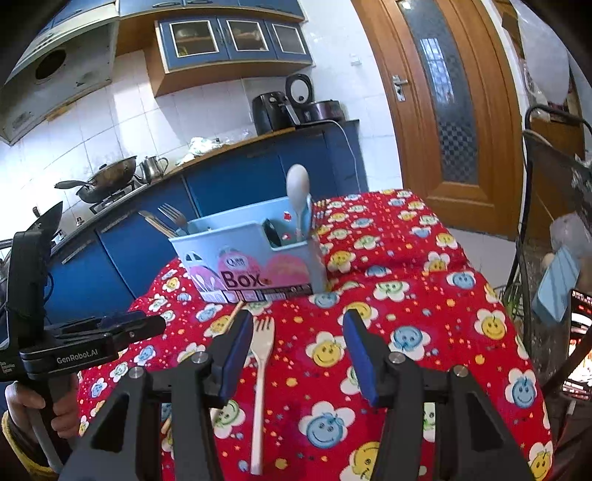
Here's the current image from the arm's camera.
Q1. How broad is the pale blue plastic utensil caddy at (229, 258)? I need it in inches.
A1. That'd be about 5.0 inches.

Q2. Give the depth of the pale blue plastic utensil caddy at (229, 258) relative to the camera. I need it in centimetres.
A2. I'd estimate 26.0 centimetres.

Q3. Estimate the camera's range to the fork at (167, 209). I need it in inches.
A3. That's 11.7 inches.

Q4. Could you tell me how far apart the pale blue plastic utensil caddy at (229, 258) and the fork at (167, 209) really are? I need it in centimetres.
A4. approx 14.2 centimetres

